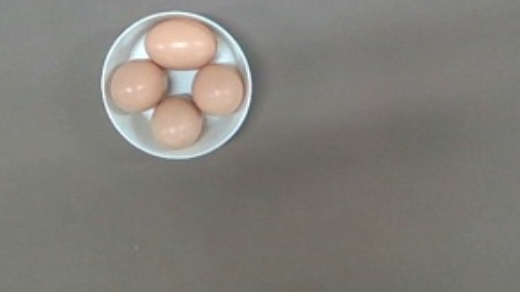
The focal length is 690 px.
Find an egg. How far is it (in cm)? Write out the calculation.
Position in the image: (181, 45)
Edge pixels: (145, 43), (216, 43)
Size in the image = 216 - 145 = 71 px
Actual size ~ 5.6 cm
Distance = focal length * actual size / size in the image = 690 * 5.6 / 71 = 54.4 cm
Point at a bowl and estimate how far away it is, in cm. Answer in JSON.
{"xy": [135, 126], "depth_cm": 55.7}
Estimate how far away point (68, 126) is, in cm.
59.7
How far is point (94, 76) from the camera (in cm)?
58.9
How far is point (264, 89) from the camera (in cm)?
59.1
